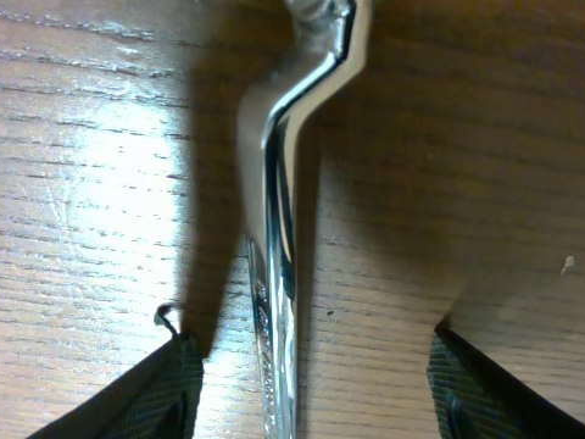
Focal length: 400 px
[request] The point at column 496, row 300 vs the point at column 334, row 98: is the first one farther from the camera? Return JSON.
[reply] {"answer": true}
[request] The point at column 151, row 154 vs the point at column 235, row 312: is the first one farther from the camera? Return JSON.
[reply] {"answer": false}
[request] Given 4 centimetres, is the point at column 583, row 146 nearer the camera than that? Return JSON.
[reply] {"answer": false}
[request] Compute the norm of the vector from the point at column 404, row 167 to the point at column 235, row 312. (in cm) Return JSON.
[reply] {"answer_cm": 5.0}
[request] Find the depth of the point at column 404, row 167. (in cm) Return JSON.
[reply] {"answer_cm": 6.9}
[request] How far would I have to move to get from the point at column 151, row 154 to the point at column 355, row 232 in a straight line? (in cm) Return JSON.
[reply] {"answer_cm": 4.0}
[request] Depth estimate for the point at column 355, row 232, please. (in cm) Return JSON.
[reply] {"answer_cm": 7.7}
